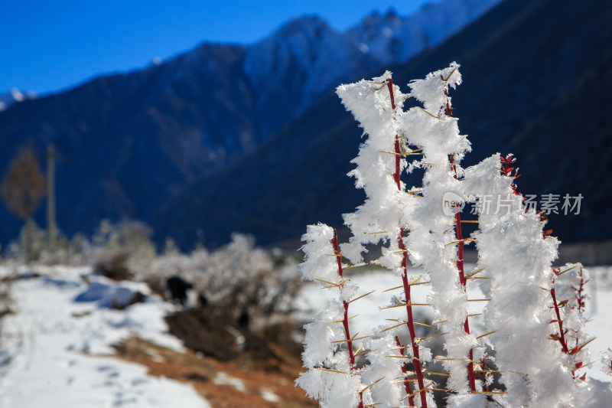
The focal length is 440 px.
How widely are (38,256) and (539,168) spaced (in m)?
31.5

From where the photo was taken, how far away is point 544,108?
43.5 metres

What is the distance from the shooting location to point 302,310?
29.0 ft

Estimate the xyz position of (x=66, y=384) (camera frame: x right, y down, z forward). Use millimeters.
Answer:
(-1887, 1420, 3424)

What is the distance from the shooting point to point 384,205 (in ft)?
2.36

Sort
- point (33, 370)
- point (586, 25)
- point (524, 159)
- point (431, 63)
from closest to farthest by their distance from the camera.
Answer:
point (33, 370) < point (524, 159) < point (586, 25) < point (431, 63)

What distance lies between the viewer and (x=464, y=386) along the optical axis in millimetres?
718

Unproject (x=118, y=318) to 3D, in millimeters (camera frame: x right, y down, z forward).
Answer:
(-2459, 1509, 5723)

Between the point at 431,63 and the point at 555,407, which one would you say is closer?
the point at 555,407

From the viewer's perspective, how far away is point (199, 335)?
591 centimetres

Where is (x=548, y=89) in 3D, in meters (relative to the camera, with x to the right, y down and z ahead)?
(25.40, -11.96, 45.66)

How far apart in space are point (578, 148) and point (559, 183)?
3561mm

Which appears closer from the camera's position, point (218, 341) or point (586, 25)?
point (218, 341)

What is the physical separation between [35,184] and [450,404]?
651 inches

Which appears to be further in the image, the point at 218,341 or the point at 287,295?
the point at 287,295

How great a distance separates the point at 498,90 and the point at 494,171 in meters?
51.8

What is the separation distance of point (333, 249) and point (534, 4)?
71317 millimetres

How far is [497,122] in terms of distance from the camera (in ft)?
139

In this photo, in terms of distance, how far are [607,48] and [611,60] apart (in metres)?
9.60

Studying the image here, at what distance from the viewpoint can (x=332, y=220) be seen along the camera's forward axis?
142 feet

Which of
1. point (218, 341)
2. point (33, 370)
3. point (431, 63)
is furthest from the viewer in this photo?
point (431, 63)

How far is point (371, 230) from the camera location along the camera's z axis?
2.40 ft

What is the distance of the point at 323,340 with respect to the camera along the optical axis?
738 millimetres
